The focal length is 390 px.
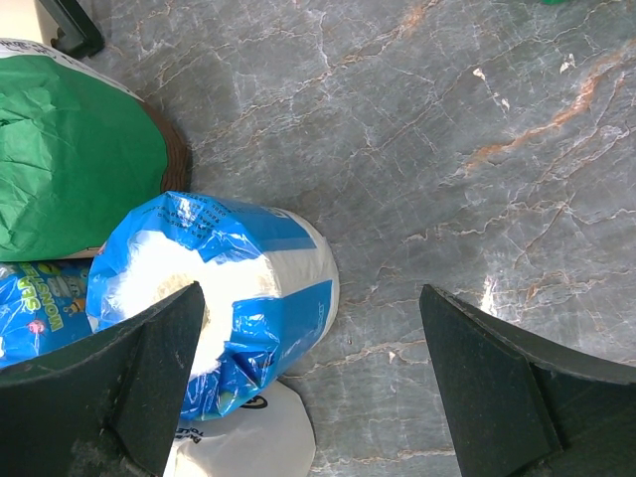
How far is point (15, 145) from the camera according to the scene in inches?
7.54

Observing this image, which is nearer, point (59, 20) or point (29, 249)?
point (29, 249)

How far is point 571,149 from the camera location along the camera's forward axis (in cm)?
22.3

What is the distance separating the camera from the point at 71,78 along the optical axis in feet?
0.707

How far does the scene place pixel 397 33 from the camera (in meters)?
0.253

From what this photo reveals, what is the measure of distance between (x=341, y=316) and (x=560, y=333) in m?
0.133

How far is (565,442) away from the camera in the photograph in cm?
6.6

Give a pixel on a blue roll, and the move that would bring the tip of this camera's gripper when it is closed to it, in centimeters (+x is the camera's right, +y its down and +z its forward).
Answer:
(229, 288), offset (-3.7, 0.2, 2.6)

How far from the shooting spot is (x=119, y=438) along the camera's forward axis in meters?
0.085

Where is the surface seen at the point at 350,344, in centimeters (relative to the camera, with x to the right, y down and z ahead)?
(2.3, 7.2, 26.5)

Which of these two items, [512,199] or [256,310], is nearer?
[256,310]

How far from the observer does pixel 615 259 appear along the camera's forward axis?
21.8cm

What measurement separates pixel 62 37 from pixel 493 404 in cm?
38.7

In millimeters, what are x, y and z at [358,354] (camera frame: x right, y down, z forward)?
(29, 78, 264)

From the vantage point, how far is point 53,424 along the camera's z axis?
0.064 metres

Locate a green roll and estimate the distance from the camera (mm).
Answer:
(70, 169), 203 mm

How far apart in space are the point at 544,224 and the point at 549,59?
0.097m

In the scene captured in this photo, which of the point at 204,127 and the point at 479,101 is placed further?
the point at 204,127

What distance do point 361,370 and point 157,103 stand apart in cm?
25.8

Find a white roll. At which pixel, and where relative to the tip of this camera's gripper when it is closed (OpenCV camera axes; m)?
(248, 437), offset (-0.034, 0.085, 0.057)
